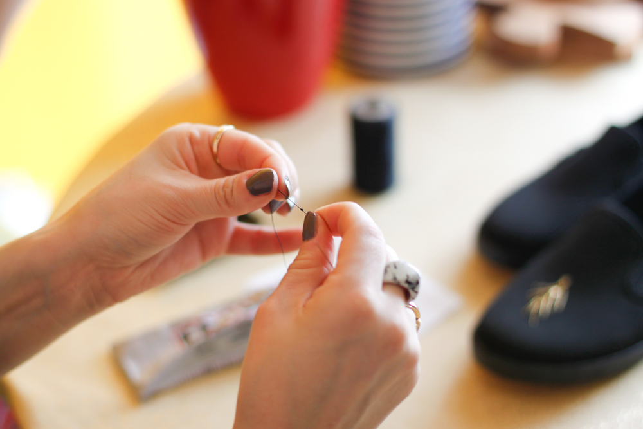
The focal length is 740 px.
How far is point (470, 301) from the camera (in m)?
0.439
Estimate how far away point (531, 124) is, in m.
0.591
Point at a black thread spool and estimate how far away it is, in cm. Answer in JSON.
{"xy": [373, 145], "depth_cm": 51.1}
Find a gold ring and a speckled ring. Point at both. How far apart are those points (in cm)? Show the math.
Gold ring: at (218, 139), depth ≈ 36.0 cm
Speckled ring: at (403, 278), depth ≈ 29.4 cm
Difference across the image ≈ 10.2 cm
Depth difference = 36.0 - 29.4 = 6.6 cm
Straight-line distance = √(difference across the image² + depth difference²) = √(10.2² + 6.6²) = 12.1 cm
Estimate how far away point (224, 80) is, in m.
0.599
